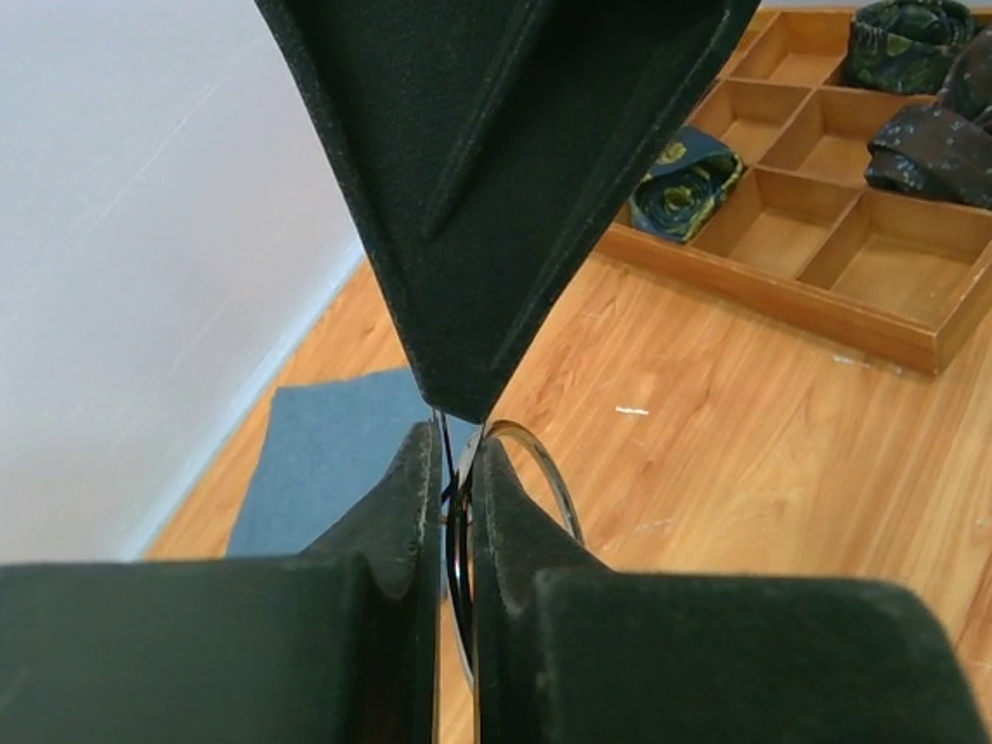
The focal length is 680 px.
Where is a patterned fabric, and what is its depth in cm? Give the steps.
Position in the image: (692, 177)
Endpoints: (652, 233), (718, 140)
Size in the image = √((718 - 652)² + (233 - 140)²) = 114 px
Actual size ≈ 8.3 cm
Distance from the camera = focal length × actual size / size in the image = 680 × 8.3 / 114 = 49.5 cm
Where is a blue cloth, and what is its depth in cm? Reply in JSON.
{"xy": [335, 432], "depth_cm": 63.1}
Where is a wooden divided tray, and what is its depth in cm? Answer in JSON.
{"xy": [894, 276], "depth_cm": 45.0}
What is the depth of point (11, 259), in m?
0.592
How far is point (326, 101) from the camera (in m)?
0.095
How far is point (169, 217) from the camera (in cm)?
67.2
